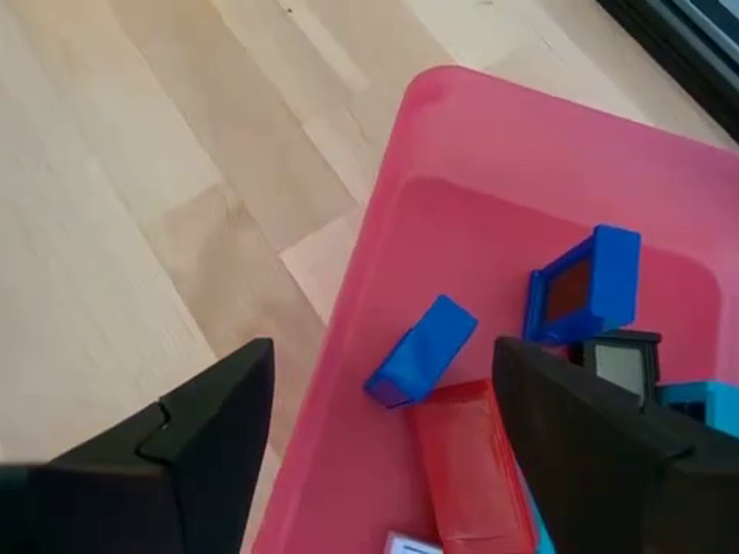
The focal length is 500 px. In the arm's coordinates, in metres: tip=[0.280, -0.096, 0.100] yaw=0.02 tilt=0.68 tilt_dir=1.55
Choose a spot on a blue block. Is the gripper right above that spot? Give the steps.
Blue block: at (422, 350)
Where the gripper would land: (359, 399)
Offset right in the image ≈ 0.017 m
Offset up in the image ≈ 0.011 m
Image right, in the arm's axes = (cos(yaw), sin(yaw)) = (cos(0.02), sin(0.02)) = (1.000, 0.020)
Image up, in the arm's axes = (-sin(yaw), cos(yaw)) = (-0.020, 1.000)
Move = offset right × image right + offset up × image up = 0.017 × (1.000, 0.020) + 0.011 × (-0.020, 1.000) = (0.017, 0.011) m
Target = tip + move = (0.280, -0.096) + (0.017, 0.011) = (0.297, -0.085) m
Length of the move = √(0.017² + 0.011²) = 0.02025 m
Lined up (within 0.02 m)? 0.02025 ≥ 0.02, so no
